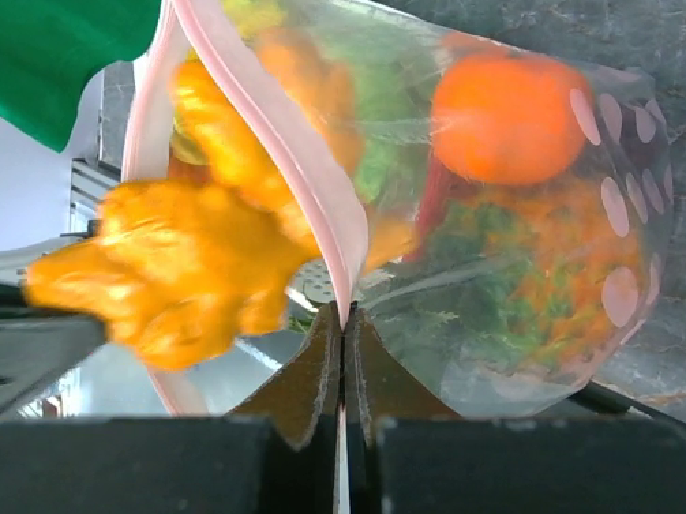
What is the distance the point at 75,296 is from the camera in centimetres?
17.9

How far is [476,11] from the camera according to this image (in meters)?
0.41

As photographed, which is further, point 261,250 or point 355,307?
point 261,250

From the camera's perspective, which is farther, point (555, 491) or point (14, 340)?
point (14, 340)

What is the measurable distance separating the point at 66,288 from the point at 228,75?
101 millimetres

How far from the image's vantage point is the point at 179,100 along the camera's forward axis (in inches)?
6.28

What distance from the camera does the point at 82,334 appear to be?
0.599 feet

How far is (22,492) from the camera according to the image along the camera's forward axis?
0.03 m

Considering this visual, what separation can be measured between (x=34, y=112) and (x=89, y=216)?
0.50 metres

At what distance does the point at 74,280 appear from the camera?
176 millimetres

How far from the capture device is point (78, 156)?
34.00 inches

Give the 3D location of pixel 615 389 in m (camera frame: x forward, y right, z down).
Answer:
(0.387, 0.200, 0.097)

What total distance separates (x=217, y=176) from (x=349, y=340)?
0.268ft

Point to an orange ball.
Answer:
[508, 117]

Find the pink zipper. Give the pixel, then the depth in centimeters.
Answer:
(266, 120), 12.4 centimeters

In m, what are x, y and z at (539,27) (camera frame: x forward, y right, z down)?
(0.386, 0.145, -0.169)

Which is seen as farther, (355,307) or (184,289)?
(184,289)

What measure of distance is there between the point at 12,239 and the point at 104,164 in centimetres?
19.0

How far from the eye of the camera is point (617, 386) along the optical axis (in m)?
0.39
